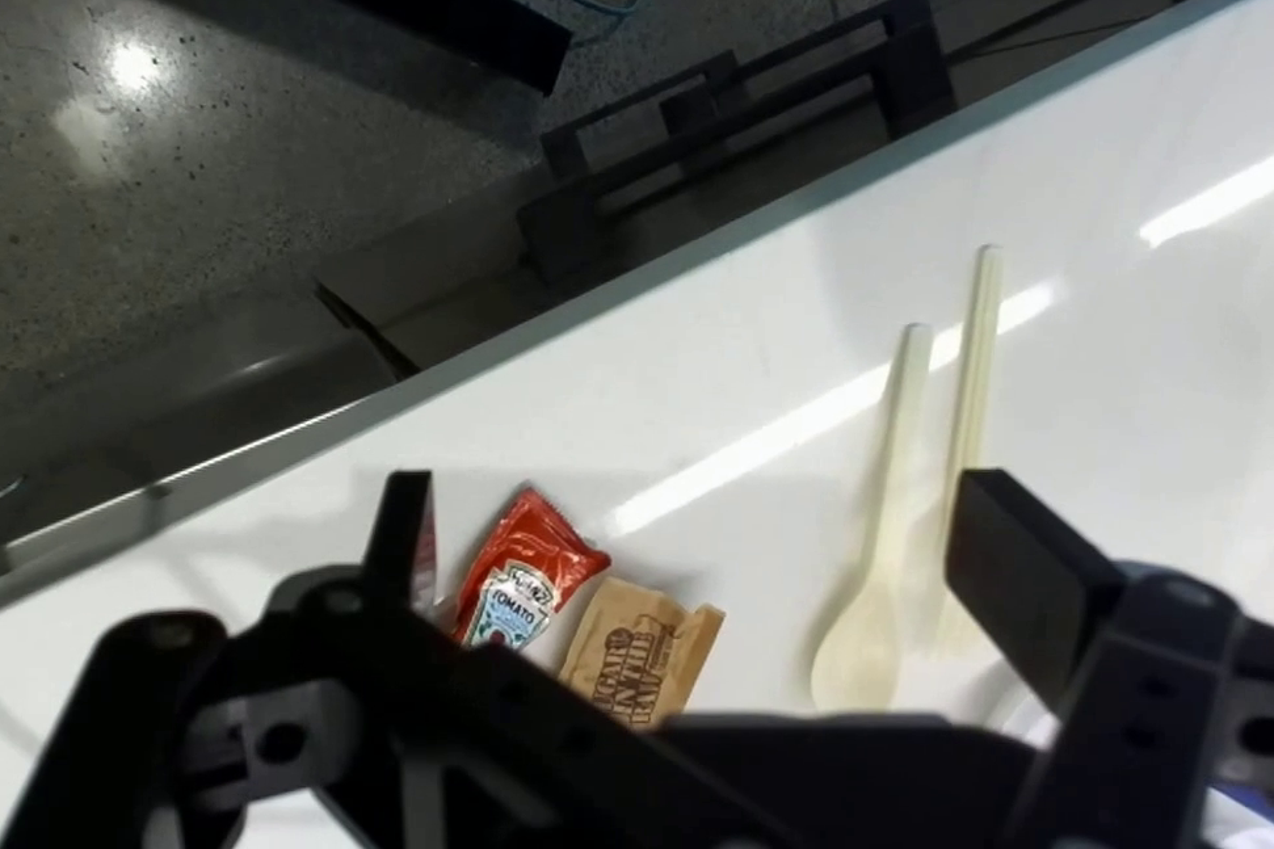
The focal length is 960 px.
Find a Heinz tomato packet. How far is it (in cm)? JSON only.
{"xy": [528, 572], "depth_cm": 31.4}
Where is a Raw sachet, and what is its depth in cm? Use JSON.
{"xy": [640, 658], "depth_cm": 33.0}
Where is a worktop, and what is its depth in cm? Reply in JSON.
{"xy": [694, 391], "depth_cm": 32.6}
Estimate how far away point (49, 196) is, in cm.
108.6
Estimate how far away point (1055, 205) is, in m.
0.35
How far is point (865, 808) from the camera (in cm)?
8.5
